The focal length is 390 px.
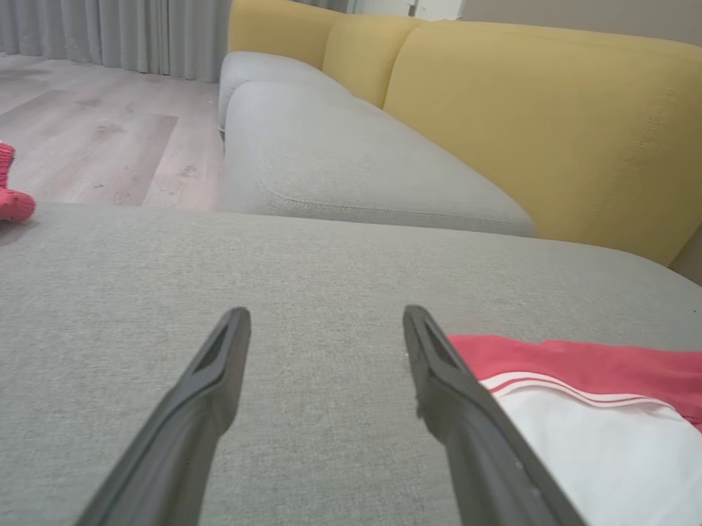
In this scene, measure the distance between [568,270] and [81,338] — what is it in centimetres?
47.9

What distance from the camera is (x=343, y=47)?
221.1 centimetres

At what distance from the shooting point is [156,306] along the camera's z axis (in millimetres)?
248

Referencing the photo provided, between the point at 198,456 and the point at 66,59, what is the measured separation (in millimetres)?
3992

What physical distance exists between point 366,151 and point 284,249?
48.8 centimetres

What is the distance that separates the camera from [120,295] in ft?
0.823

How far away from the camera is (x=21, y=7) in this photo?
270.5 centimetres

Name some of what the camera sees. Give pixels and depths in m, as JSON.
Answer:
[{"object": "yellow backrest", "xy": [570, 121], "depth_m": 0.789}]

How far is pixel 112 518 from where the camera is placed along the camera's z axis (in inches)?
1.92

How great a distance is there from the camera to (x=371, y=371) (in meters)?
0.242

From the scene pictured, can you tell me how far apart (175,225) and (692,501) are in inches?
16.33

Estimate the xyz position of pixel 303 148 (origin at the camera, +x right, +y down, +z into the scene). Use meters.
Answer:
(-0.090, -0.216, 0.741)

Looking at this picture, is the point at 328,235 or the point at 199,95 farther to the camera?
the point at 199,95

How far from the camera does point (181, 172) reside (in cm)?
146.0

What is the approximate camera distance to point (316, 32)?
8.283 feet

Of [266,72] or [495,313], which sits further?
[266,72]

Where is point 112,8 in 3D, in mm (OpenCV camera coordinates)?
(-1810, -1949, 2864)

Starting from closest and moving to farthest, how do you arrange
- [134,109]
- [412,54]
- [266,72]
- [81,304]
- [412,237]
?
[81,304]
[412,237]
[412,54]
[266,72]
[134,109]
